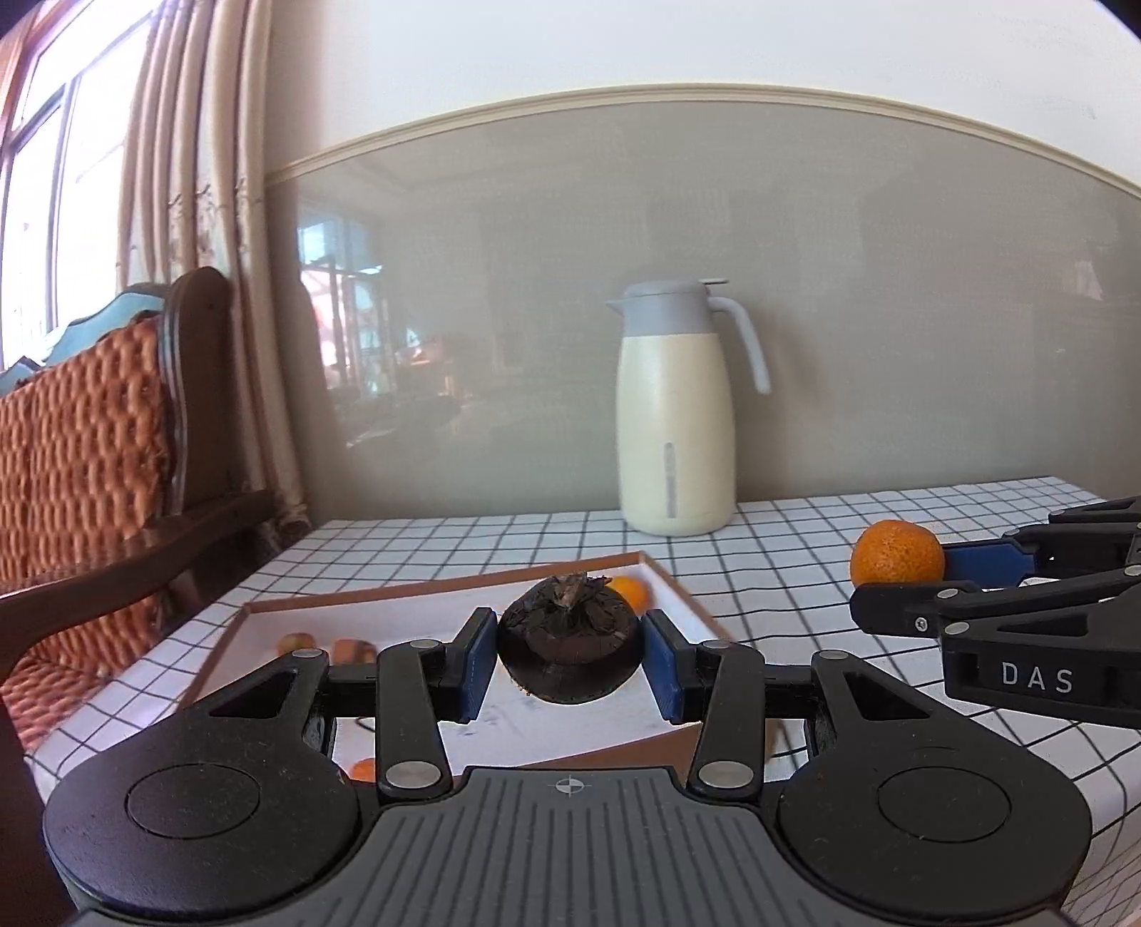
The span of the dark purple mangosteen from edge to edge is 3.8 centimetres.
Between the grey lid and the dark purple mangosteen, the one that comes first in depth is the dark purple mangosteen.
